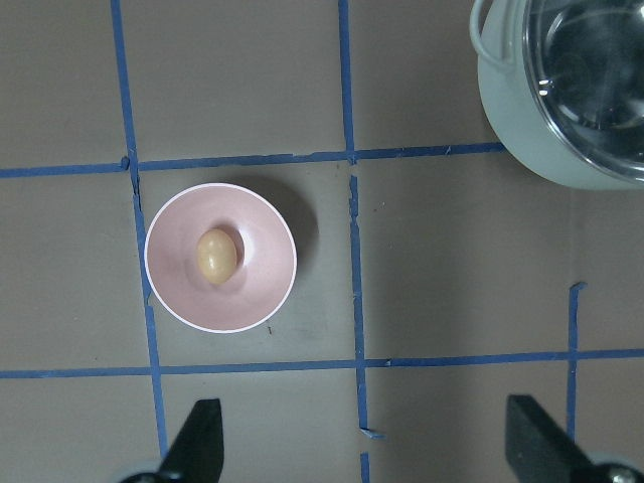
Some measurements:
<question>Please tell me the depth of the point at (165, 377) as seen from the camera. Report lengths in cm. Format: JSON</question>
<answer>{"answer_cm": 54.5}</answer>
<question>How distant is the point at (478, 277) from the point at (165, 377), in cm? Format: JSON</question>
<answer>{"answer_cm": 37.5}</answer>
<question>Of the two, the point at (518, 431) and the point at (320, 174), which one is farther back? Format: JSON</question>
<answer>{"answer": "point at (320, 174)"}</answer>
<question>Report the depth value at the point at (423, 130). Report lengths in cm. Format: JSON</question>
<answer>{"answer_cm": 49.1}</answer>
<question>Could you estimate how far the point at (478, 277) is from the camera, in cm? Format: JSON</question>
<answer>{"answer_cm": 51.1}</answer>
<question>Please tell me the depth of the point at (155, 409) as seen from the camera. Report lengths in cm. Format: JSON</question>
<answer>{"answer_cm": 55.1}</answer>
<question>In this picture, how far from the camera is the point at (135, 234), in cm? Format: JSON</question>
<answer>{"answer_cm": 52.1}</answer>
